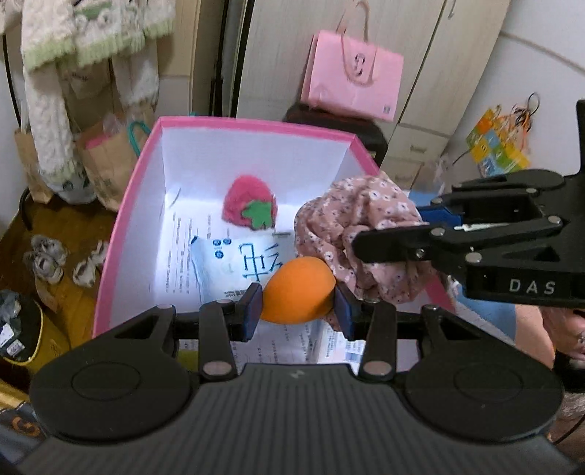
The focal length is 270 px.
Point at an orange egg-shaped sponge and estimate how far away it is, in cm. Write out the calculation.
Pixel: (297, 294)
Edges: (296, 323), (302, 257)
Span in the image = sqrt((302 - 296)^2 + (323 - 257)^2) = 66 px
Actual span ≈ 3.7 cm
Distance = focal length * actual span / span in the image = 270 * 3.7 / 66 = 15.1 cm
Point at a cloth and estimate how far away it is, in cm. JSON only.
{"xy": [364, 203], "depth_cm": 13.8}
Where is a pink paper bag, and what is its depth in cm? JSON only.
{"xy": [352, 76], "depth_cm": 76.6}
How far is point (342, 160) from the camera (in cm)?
29.2
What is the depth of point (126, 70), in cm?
69.5
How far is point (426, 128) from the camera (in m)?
1.089
